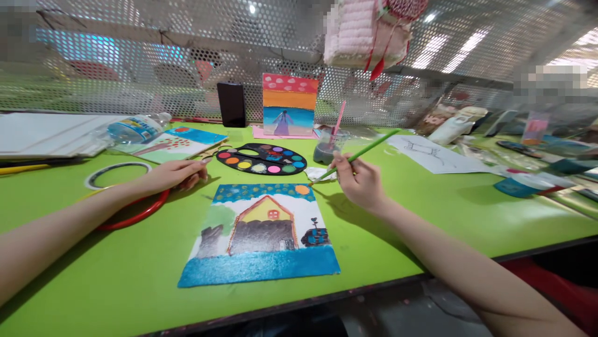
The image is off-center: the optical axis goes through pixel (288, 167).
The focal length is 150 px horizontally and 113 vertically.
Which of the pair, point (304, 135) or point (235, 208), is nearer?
point (235, 208)

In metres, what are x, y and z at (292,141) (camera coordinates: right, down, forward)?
(0.012, -0.110, 0.475)

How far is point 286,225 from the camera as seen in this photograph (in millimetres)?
225

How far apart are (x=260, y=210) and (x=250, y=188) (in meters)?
0.062

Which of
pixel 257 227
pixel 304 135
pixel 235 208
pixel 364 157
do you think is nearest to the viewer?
pixel 257 227

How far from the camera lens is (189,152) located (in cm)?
34.7

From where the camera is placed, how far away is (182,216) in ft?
0.716

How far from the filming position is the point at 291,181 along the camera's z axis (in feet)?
1.015

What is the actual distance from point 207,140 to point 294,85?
0.343 meters

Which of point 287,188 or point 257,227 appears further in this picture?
point 287,188

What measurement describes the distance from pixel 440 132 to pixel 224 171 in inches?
32.24

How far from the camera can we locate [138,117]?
360 mm

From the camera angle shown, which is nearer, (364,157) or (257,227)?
(257,227)

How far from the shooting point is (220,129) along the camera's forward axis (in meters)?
0.481

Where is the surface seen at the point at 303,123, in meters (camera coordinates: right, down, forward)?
(0.050, -0.198, 0.503)

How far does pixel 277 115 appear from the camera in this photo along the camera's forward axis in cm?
47.7

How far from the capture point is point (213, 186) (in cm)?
27.7

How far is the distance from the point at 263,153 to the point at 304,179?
149 millimetres

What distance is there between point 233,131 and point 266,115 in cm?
12.9

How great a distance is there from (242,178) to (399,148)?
54.4 cm

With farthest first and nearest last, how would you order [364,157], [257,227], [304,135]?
1. [304,135]
2. [364,157]
3. [257,227]

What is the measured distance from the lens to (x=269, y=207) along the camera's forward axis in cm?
24.8

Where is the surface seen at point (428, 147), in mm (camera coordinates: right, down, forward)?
(520, -95, 548)
